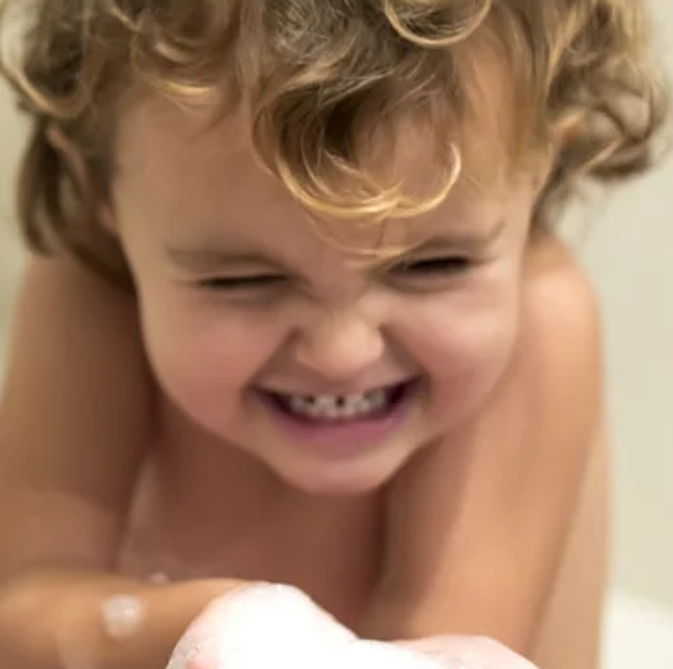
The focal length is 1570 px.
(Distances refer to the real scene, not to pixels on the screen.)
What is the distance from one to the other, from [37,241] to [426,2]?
0.26 meters

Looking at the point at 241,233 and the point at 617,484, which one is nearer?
the point at 241,233

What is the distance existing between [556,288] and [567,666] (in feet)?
0.58

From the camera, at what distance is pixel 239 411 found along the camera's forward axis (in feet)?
1.98

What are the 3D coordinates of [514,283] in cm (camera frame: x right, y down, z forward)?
(7, -2, 60)

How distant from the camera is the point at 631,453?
1028mm

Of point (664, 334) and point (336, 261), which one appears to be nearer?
point (336, 261)

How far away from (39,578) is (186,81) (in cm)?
23

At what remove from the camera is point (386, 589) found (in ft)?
2.17

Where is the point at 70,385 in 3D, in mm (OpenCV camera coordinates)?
(-119, 23, 702)

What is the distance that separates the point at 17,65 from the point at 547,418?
281 mm

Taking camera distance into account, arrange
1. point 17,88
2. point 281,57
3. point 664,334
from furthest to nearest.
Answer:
1. point 664,334
2. point 17,88
3. point 281,57

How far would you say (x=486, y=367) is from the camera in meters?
0.60

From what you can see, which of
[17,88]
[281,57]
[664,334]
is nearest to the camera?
[281,57]

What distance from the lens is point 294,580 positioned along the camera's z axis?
0.70 m

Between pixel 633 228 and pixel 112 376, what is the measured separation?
1.36 feet

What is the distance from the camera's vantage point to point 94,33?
599mm

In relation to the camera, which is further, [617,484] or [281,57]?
[617,484]

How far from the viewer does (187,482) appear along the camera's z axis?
0.73m

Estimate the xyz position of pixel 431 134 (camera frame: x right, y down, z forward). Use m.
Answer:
(0.03, -0.07, 0.55)

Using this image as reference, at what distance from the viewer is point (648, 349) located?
39.6 inches

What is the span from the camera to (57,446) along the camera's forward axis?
0.69 meters

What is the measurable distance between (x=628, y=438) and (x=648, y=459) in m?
0.02
